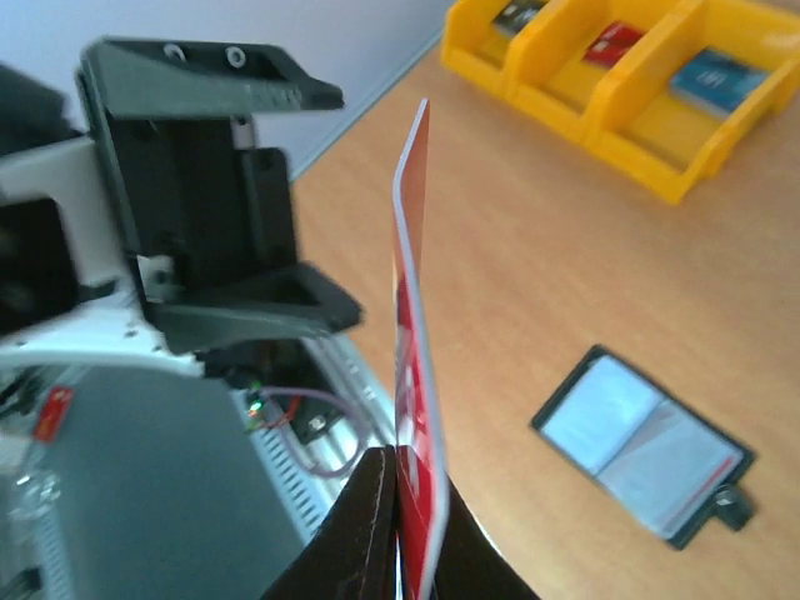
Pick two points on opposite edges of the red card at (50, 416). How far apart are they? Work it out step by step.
True size ≈ 8.8 cm
Opposite edges: (40, 441), (64, 387)
Apparent size = sqrt((64 - 40)^2 + (441 - 387)^2) = 59 px
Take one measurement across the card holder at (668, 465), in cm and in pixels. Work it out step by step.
True size ≈ 10.3 cm
Opposite edges: (617, 500), (686, 406)
Apparent size = sqrt((686 - 617)^2 + (500 - 406)^2) = 117 px
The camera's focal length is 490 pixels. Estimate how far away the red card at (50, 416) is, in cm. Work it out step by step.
Depth = focal length * true size / apparent size = 490 * 8.8 / 59 = 73.1 cm
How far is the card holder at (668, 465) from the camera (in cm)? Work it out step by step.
Depth = focal length * true size / apparent size = 490 * 10.3 / 117 = 43.1 cm
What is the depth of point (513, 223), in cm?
56.2
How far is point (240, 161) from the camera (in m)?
0.198
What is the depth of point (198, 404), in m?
0.664
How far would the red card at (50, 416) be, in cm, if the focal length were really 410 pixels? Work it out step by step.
Depth = focal length * true size / apparent size = 410 * 8.8 / 59 = 61.2 cm
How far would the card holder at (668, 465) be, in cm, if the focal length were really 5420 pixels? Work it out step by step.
Depth = focal length * true size / apparent size = 5420 * 10.3 / 117 = 477.1 cm
